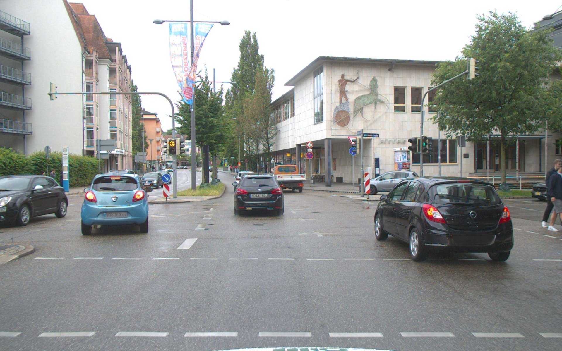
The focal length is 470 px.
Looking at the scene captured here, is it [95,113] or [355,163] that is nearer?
[355,163]

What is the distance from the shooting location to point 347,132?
39030mm

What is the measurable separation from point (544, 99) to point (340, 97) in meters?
17.0

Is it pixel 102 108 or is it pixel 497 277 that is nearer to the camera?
pixel 497 277

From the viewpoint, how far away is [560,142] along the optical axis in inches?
1606

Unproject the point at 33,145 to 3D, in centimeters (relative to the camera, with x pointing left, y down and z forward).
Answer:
(3113, -321, 5829)

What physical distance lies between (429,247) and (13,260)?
7.21m

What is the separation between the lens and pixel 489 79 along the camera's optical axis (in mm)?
24791

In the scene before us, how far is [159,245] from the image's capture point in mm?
10245

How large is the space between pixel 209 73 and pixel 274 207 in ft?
64.2

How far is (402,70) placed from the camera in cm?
4006

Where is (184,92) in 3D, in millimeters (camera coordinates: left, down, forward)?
(6188, -4697, 28980)

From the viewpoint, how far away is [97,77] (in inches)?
2460

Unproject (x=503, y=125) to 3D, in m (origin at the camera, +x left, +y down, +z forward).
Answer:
(-11.47, -2.37, 24.85)

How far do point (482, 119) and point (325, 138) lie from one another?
51.4ft

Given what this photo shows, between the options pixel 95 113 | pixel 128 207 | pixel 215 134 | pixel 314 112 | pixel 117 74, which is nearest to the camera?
pixel 128 207

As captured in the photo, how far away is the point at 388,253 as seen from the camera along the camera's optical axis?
9212mm

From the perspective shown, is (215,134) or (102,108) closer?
(215,134)

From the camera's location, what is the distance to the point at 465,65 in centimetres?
2467

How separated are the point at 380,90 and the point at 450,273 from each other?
33580 mm

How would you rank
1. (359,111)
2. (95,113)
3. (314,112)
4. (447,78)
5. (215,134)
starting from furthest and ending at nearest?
(95,113)
(314,112)
(359,111)
(215,134)
(447,78)

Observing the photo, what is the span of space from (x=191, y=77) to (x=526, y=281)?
82.2 ft

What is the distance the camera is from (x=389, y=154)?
1569 inches
